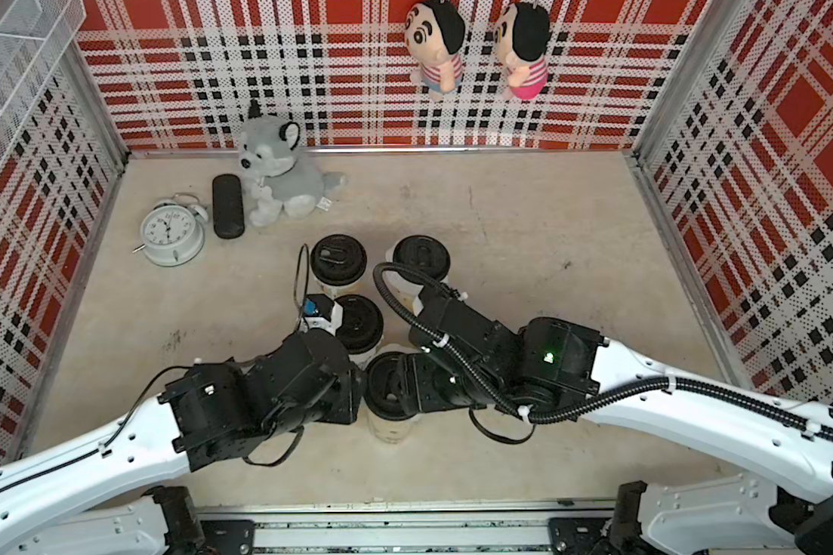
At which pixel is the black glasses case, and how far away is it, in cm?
(227, 190), 115.1 cm
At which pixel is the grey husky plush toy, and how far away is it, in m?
(281, 181), 1.046 m
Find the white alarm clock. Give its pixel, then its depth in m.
(173, 234), 1.047 m
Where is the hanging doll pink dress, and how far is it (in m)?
(524, 29), 0.975 m
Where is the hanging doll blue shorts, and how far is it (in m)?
(433, 27), 0.930 m
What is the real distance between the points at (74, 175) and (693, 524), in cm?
112.9
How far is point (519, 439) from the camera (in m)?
0.58
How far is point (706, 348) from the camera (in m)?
0.95
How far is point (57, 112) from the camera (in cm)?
104.4
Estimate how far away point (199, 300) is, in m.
1.00
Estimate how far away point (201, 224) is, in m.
1.09
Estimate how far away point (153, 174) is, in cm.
121.9
